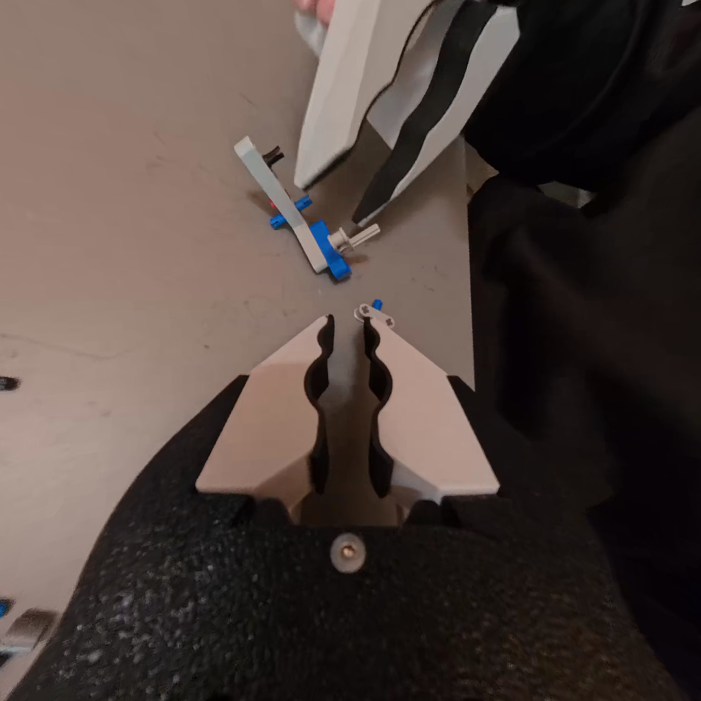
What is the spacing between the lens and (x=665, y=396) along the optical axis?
0.160 metres

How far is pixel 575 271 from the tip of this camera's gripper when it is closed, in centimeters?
16.6

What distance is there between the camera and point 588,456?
188mm

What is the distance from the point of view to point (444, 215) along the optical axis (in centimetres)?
22.9

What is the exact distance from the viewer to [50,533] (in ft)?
0.306

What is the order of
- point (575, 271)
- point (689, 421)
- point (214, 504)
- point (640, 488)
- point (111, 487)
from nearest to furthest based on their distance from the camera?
1. point (214, 504)
2. point (111, 487)
3. point (689, 421)
4. point (640, 488)
5. point (575, 271)

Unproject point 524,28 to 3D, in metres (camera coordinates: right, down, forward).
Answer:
(0.075, -0.139, 0.127)

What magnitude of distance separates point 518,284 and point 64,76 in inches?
10.81

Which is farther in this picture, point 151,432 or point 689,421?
point 689,421

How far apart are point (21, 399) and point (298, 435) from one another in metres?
0.099

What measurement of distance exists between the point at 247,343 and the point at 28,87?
0.134 meters

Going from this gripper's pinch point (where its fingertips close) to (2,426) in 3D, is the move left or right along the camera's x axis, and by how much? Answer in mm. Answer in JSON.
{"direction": "left", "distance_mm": 111}

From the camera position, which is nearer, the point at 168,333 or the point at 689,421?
the point at 168,333

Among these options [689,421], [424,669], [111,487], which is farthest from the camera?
[689,421]

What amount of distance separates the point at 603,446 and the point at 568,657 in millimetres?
194

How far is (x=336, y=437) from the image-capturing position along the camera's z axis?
0.474ft

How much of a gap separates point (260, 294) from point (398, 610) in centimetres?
13.1

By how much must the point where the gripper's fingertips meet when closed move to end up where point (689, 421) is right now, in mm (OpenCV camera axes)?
(177, 51, 1)

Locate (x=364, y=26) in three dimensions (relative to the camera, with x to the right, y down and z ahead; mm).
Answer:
(4, -101, 92)

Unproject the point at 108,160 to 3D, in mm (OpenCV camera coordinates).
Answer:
(-105, -83, 128)

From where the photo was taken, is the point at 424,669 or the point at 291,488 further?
the point at 291,488

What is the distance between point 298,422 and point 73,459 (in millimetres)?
85

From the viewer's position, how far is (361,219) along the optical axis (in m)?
0.155

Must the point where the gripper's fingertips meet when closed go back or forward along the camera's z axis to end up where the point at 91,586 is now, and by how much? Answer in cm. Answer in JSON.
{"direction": "back", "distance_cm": 10.3}

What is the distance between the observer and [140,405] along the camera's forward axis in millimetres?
112

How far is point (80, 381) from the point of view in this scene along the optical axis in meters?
0.106

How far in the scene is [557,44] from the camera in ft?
0.664
